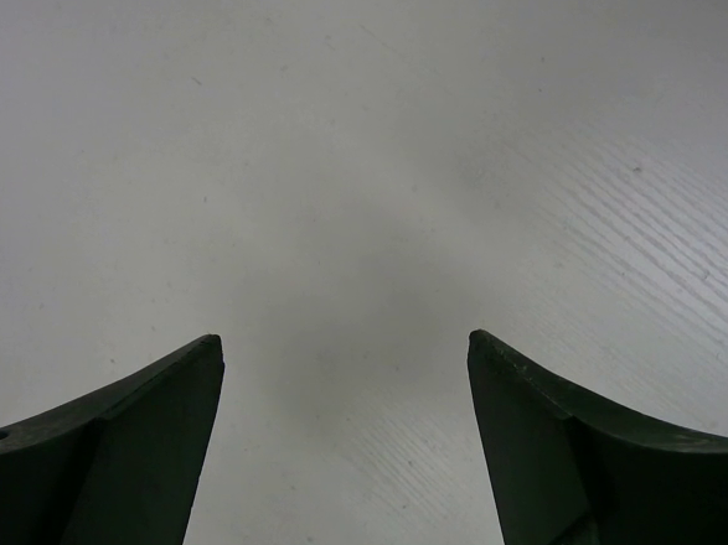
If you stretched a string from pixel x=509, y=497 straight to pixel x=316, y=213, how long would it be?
22.5 cm
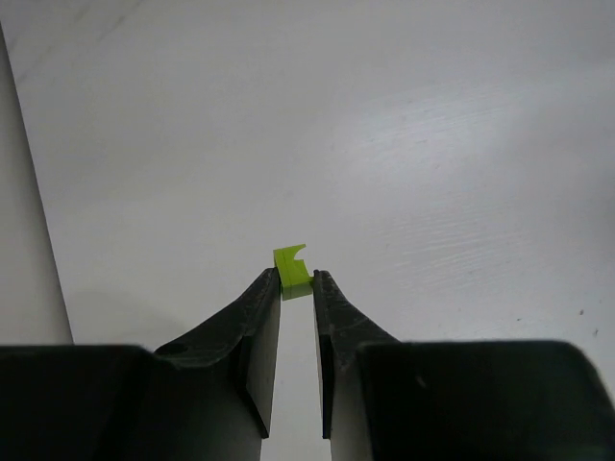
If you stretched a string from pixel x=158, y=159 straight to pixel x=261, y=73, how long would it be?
14.0 cm
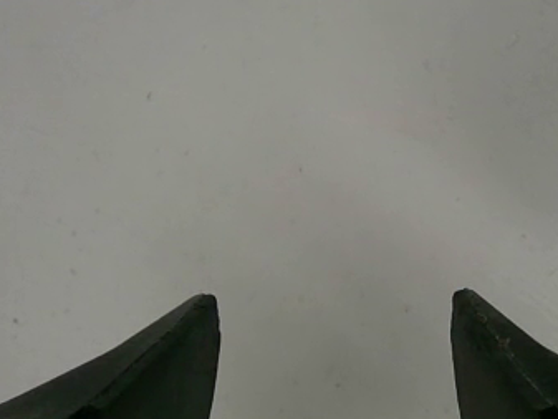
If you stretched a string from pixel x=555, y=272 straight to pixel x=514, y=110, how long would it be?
6.8 cm
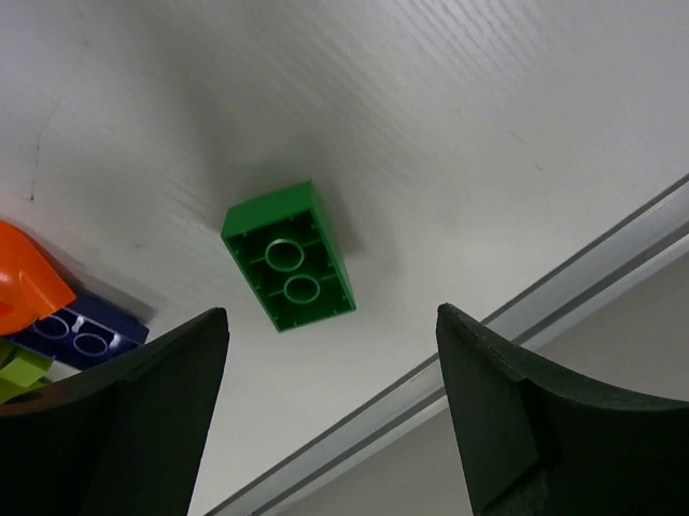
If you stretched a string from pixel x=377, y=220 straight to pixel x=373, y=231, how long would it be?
0.5 cm
